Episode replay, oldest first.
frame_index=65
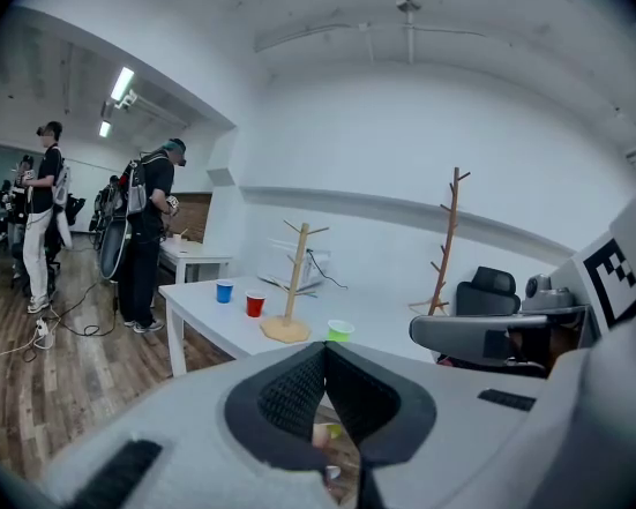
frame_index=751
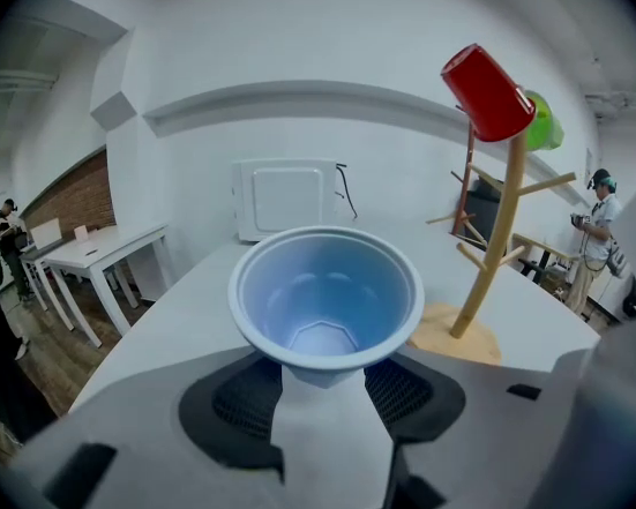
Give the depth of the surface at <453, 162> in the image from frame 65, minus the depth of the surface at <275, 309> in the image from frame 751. 91.6 cm
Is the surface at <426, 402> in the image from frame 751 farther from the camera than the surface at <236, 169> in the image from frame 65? No
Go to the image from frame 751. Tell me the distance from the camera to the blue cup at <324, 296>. 10.3 cm
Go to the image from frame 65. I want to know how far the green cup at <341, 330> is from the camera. 43.8 cm
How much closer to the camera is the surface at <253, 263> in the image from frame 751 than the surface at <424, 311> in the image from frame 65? 99.8 cm
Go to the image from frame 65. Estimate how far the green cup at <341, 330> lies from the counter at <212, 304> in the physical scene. 46.0 cm
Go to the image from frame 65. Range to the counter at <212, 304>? 56.4 cm
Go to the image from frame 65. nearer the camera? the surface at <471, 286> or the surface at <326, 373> The surface at <326, 373>
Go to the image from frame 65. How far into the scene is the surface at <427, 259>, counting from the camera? 118.5 cm
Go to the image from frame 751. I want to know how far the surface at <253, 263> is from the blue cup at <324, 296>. 4.8 cm
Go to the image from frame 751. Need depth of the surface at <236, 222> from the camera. 105.9 cm
